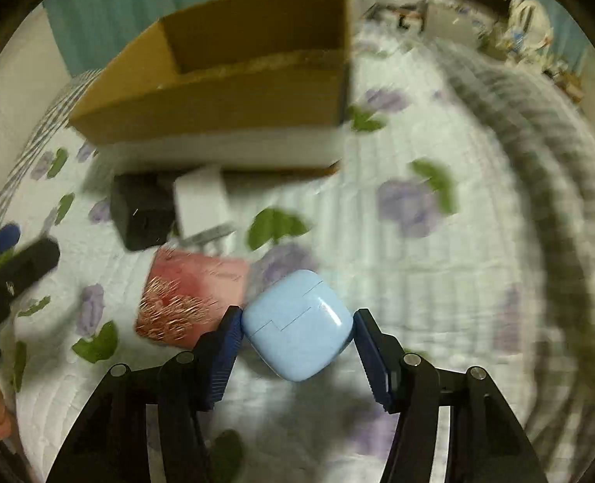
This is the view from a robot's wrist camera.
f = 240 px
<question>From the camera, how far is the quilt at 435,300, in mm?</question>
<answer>Approx. 121 mm</answer>
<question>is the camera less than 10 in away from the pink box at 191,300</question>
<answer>Yes</answer>
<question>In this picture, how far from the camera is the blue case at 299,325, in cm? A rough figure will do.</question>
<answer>Approx. 10 cm</answer>
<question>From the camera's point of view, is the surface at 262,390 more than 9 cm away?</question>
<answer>Yes</answer>
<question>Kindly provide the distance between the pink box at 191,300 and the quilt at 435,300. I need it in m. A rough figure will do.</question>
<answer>Approx. 0.15 m</answer>
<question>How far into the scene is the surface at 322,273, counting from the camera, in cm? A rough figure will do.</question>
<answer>Approx. 15 cm</answer>
